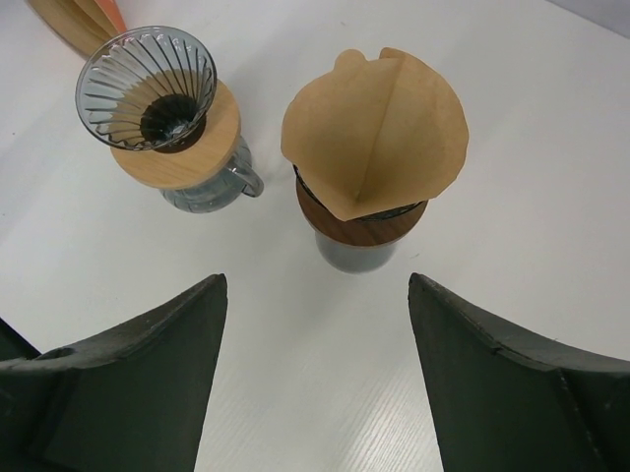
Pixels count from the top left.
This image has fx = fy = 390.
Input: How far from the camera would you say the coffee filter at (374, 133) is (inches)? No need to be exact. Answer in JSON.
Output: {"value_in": 10}
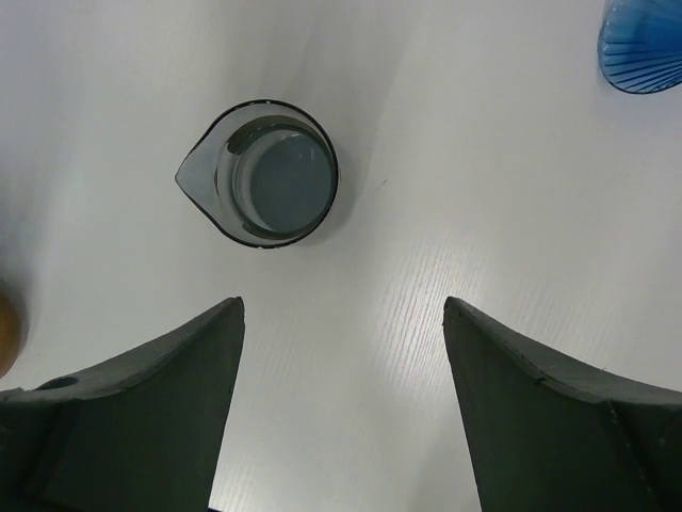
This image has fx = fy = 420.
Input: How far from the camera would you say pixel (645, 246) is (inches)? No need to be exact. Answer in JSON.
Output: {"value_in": 13}
